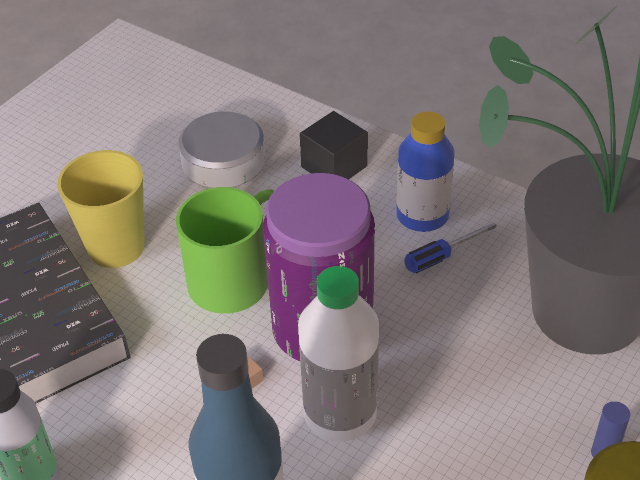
Operator: Quick one: the screwdriver seen at (438, 251) or the bottle seen at (231, 419), which is farther out from the camera?
Robot: the screwdriver
Operator: What's the depth of the mug seen at (225, 266) in this frame? Report lengths in millimeters.
Robot: 922 mm
Operator: how far the screwdriver seen at (438, 251) from the spot at pixel (559, 146)
Report lengths in millimeters.
Robot: 1170 mm
Operator: how far is it the bottle seen at (231, 419) to the mug seen at (225, 266)
Report lengths in millimeters.
Robot: 269 mm
Operator: For my depth test, please say which of the cube seen at (334, 146) and the spot at pixel (559, 146) is the farther object.
Robot: the spot at pixel (559, 146)
Operator: Out of the spot at pixel (555, 115) and the spot at pixel (151, 271), which one is the farther away?
Robot: the spot at pixel (555, 115)
